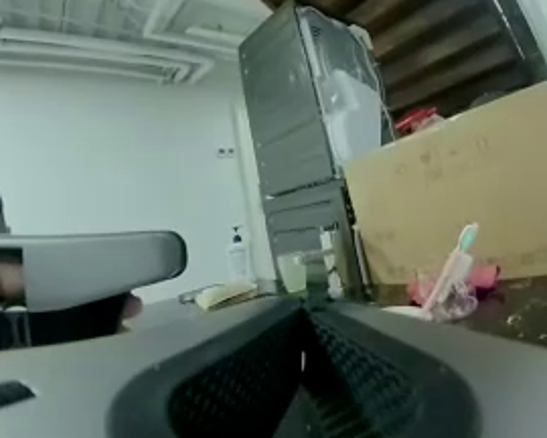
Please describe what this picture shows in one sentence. The picture shows a close, low view past dark gripper fingers toward a cluttered surface with a toothbrush, a pump bottle and a large cardboard panel, with a tall grey cabinet-like unit and a white wall behind.
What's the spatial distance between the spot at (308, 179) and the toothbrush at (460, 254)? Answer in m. 0.83
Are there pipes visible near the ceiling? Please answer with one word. Yes
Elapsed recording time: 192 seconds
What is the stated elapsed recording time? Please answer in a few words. 192 seconds
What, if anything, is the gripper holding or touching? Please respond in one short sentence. The gripper does not appear to be holding anything clearly identifiable.
